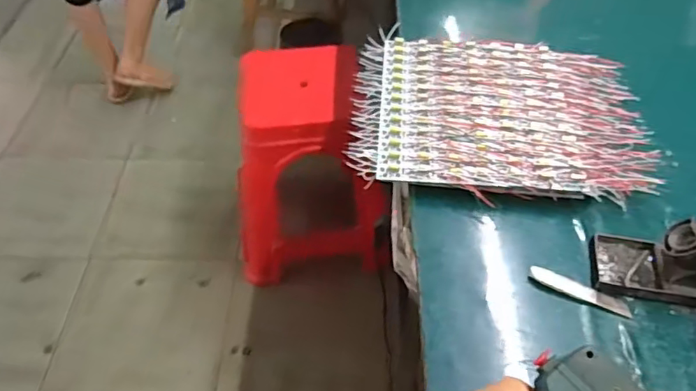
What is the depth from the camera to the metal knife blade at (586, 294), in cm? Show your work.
Edges: (528, 270), (632, 313)
Physical size parallel to the image plane ≈ 11.4 cm
Size in pixels = sqrt((632 - 528)^2 + (313 - 270)^2) = 113 px
Focal length ≈ 540 px
Depth = focal length * physical size / size in pixels = 540 * 11.4 / 113 = 54.5 cm
